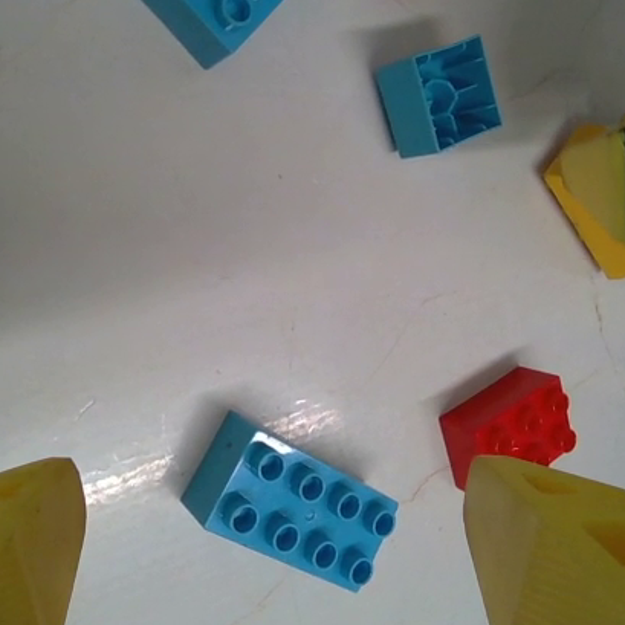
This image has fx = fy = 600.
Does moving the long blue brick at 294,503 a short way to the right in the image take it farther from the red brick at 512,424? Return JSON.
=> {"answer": "no"}
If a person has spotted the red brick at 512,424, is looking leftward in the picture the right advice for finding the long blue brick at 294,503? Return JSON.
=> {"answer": "yes"}
